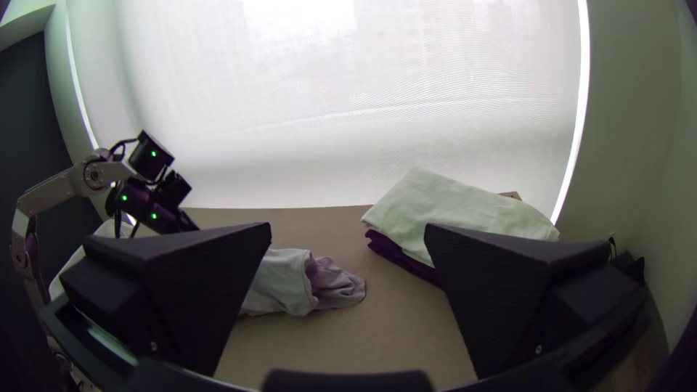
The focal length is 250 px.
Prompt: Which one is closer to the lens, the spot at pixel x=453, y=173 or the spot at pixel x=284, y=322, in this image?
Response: spot at pixel x=284, y=322

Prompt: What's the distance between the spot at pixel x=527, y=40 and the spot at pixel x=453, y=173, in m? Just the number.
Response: 0.398

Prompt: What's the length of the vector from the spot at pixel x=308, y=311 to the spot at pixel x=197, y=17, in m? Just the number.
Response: 0.702

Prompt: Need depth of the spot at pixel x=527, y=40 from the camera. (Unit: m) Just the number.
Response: 0.417

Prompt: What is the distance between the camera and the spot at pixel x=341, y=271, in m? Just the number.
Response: 0.403

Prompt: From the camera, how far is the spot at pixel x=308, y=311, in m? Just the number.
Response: 0.346

